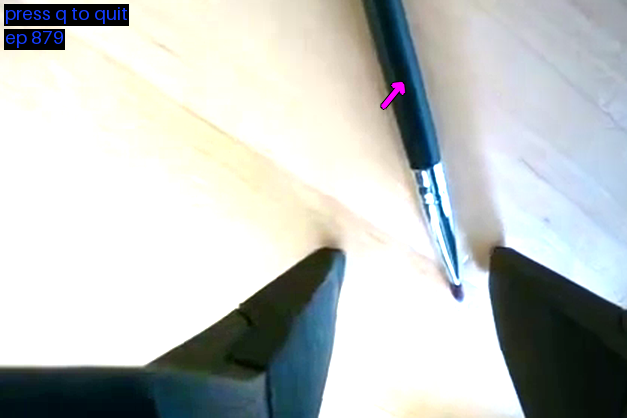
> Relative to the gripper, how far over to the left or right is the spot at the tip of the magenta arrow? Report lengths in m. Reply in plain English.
Compared with the fingertips, the spot at the tip of the magenta arrow sits off to the side by 0.005 meters left.
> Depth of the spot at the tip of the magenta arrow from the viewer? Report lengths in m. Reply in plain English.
The photo places the spot at the tip of the magenta arrow at a depth of 0.086 meters.
